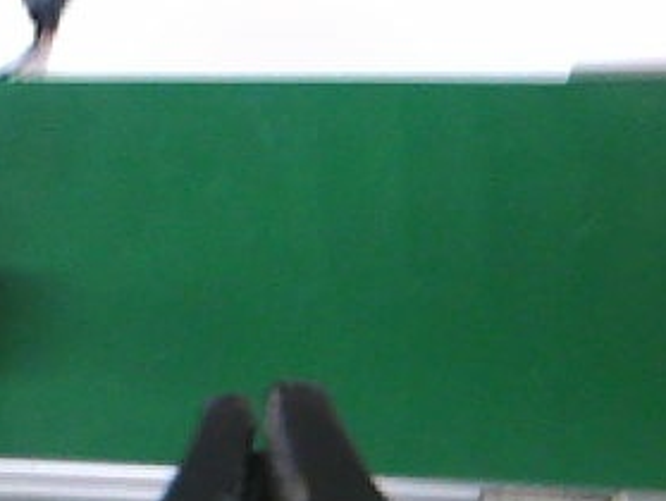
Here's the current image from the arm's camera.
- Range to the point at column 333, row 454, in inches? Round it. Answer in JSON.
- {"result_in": 4}
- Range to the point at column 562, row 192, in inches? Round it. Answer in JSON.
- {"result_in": 15}
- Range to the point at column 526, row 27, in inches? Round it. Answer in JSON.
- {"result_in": 20}
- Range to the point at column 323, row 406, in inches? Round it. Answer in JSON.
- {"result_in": 4}
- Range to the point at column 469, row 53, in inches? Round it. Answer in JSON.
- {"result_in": 20}
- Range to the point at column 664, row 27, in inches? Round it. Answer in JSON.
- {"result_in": 20}
